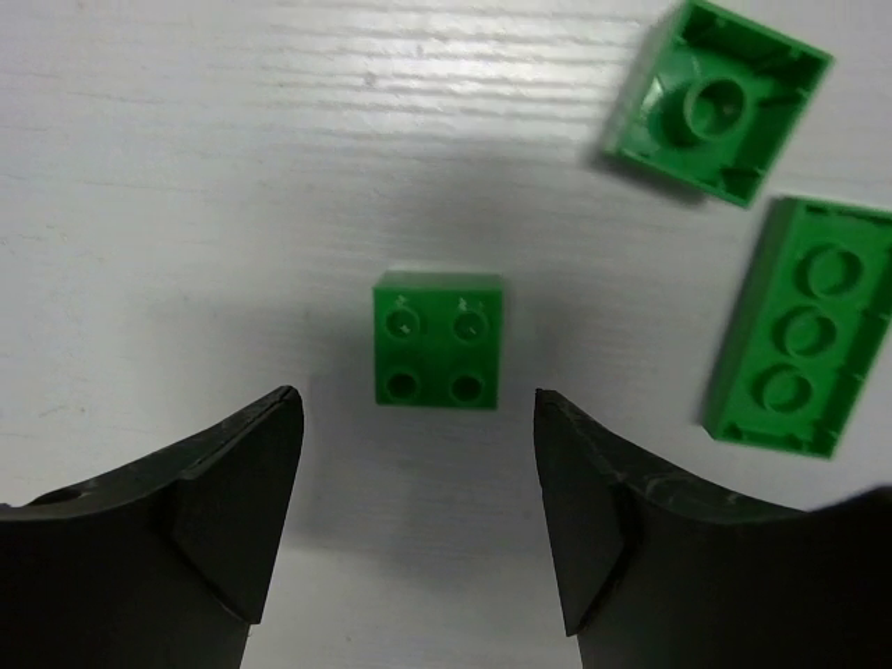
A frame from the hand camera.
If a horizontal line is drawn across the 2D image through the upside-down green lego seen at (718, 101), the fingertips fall below it.
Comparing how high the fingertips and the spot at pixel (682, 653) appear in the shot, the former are higher.
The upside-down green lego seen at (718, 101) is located 10 centimeters from the end effector's fingertips.
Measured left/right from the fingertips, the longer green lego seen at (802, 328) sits 10 centimeters to the right.
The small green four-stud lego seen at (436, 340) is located 2 centimeters from the end effector's fingertips.
